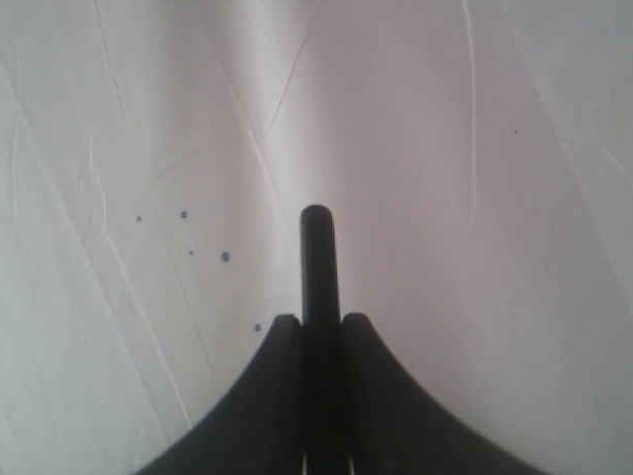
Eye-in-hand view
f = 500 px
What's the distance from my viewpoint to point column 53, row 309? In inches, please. 25.4
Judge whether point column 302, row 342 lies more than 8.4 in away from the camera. No.
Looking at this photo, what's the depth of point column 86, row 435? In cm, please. 66.1
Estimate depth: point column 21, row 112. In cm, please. 60.4
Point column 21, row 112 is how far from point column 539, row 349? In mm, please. 616
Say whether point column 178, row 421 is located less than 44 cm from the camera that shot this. No.
